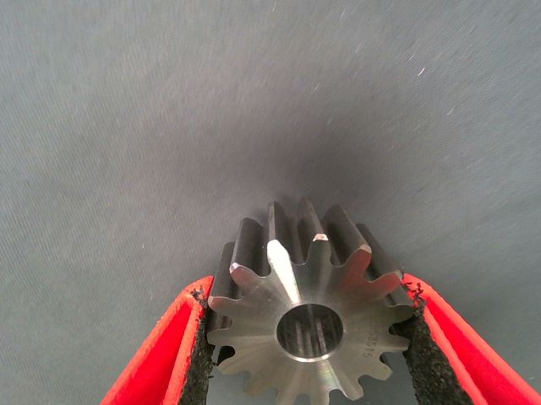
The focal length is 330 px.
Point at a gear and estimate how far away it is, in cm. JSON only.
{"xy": [305, 320], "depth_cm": 8.2}
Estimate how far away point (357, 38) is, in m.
0.092
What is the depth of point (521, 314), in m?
0.123
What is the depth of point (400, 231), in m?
0.113
